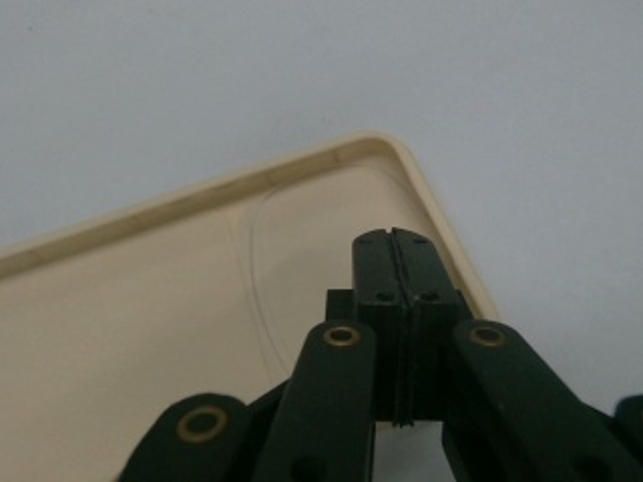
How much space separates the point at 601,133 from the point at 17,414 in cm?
19.4

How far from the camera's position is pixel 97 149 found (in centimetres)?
16.1

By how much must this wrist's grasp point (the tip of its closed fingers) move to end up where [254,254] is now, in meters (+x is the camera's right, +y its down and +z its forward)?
(-0.036, -0.004, 0.021)

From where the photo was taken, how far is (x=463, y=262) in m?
0.124

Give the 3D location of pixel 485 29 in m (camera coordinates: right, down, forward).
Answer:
(0.064, -0.083, 0.167)

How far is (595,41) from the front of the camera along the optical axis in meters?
0.158

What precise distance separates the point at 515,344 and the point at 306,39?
14.9 cm

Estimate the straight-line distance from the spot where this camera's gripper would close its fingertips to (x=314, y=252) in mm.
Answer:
26

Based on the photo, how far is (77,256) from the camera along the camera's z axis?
14.1 centimetres

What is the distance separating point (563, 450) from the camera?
0.047m

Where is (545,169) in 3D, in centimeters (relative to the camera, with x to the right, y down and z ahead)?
(7.2, -2.3, 13.5)

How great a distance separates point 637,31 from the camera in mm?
158

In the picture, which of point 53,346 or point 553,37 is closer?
point 53,346

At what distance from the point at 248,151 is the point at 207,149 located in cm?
1.5

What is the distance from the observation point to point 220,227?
0.140m

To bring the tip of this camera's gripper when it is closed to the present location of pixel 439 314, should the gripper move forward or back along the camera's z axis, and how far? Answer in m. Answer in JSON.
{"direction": "back", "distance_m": 0.037}

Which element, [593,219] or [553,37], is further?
[553,37]

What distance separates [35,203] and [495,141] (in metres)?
0.157

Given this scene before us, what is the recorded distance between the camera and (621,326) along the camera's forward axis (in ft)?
0.365

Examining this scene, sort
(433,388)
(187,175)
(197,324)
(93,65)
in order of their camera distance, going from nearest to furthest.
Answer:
(433,388)
(197,324)
(187,175)
(93,65)

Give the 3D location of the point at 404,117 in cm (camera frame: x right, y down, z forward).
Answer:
(2.9, -4.3, 15.2)

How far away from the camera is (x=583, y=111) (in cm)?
14.4

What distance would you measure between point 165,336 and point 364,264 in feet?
0.221

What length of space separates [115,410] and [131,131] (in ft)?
0.319

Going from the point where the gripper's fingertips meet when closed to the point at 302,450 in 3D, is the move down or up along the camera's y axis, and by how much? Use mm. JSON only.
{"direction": "down", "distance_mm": 16}

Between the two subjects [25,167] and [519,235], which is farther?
[25,167]

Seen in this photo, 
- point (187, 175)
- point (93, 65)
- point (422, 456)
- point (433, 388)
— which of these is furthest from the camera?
point (93, 65)
